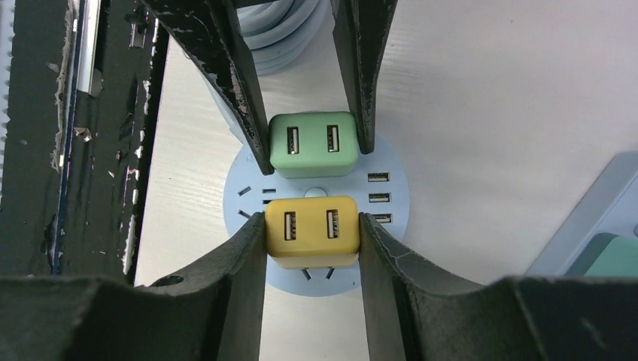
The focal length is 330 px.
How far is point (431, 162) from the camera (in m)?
0.214
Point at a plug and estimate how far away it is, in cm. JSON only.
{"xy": [313, 137], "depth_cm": 14.4}
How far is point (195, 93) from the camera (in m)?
0.231
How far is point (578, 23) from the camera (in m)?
0.196
